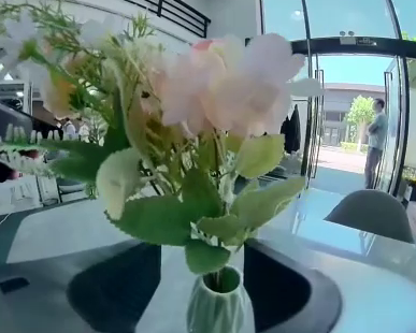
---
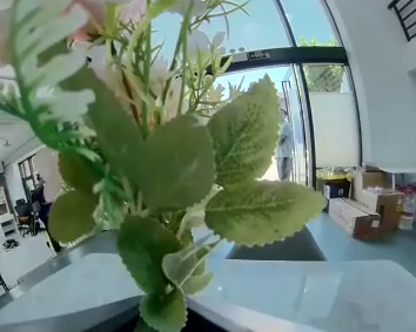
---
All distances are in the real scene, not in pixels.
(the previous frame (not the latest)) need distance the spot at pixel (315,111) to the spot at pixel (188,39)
~2.78 meters.
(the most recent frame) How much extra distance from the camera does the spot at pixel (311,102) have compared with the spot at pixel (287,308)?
~2.66 meters.
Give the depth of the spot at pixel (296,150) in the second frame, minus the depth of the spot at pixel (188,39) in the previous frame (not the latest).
0.66 meters.
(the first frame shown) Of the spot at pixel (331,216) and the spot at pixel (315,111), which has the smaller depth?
The spot at pixel (331,216).
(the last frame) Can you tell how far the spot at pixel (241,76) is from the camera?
~3.21 meters.
